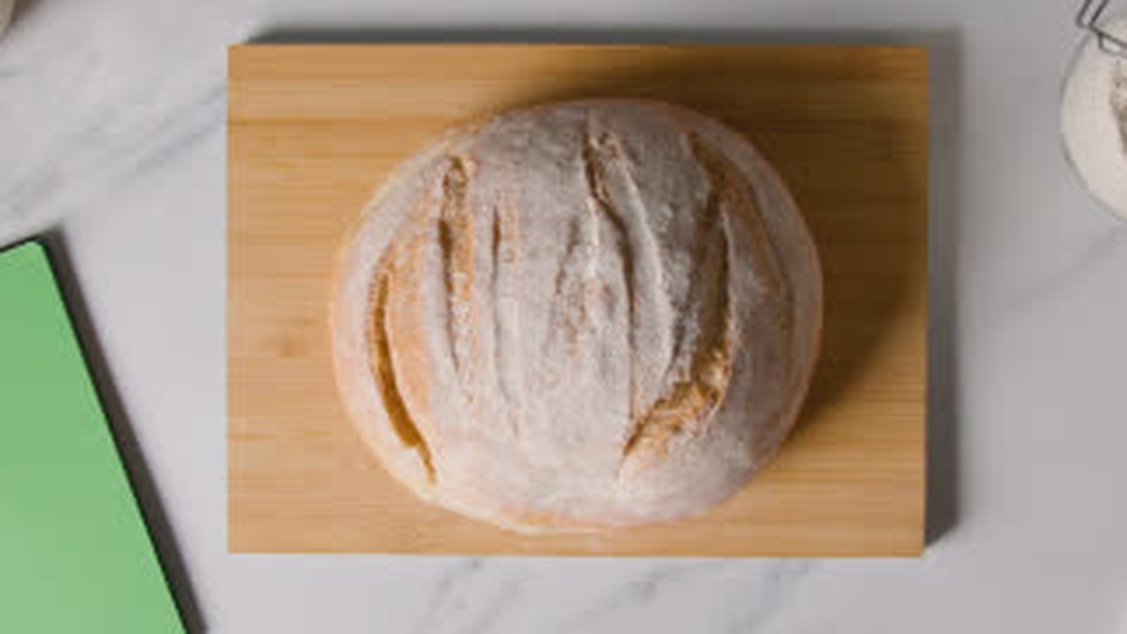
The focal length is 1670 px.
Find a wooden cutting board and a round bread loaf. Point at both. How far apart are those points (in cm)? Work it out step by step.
Wooden cutting board: pixel (432, 89), depth ≈ 77.4 cm
Round bread loaf: pixel (579, 317), depth ≈ 68.0 cm
Difference in the image plane ≈ 12.6 cm
Depth difference = 77.4 - 68.0 = 9.4 cm
Distance = sqrt(difference in the image plane^2 + depth difference^2) = sqrt(12.6^2 + 9.4^2) = 15.7 cm
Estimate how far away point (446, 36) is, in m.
0.791
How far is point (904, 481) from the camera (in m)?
0.774
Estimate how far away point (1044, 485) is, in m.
0.790
